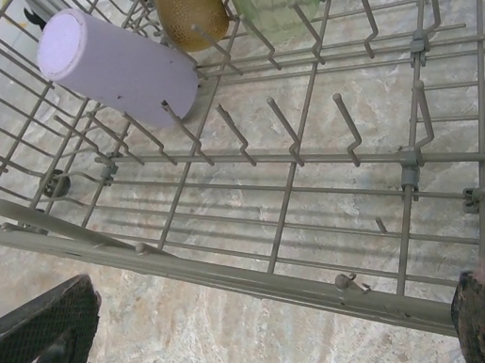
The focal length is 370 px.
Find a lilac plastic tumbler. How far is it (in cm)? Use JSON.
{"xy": [129, 72], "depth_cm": 32.0}
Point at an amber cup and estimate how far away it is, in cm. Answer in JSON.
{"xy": [188, 0], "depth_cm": 35.6}
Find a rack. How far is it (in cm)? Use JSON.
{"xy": [299, 193], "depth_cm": 32.1}
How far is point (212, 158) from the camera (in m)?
0.38
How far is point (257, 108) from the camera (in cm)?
39.1
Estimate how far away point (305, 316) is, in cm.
26.8
